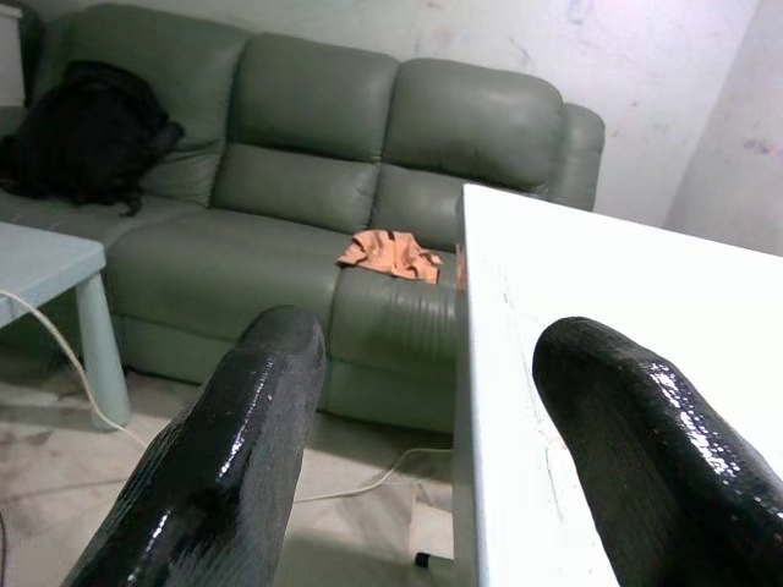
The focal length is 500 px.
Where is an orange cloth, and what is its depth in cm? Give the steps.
Pixel: (388, 256)
Endpoints: (350, 243), (441, 263)
Size in pixels = sqrt((441 - 350)^2 + (263 - 243)^2) = 93 px
Actual size ≈ 24.1 cm
Depth = focal length * actual size / size in pixels = 500 * 24.1 / 93 = 129.6 cm
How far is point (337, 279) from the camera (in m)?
1.093
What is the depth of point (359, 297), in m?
1.070
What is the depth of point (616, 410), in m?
0.075
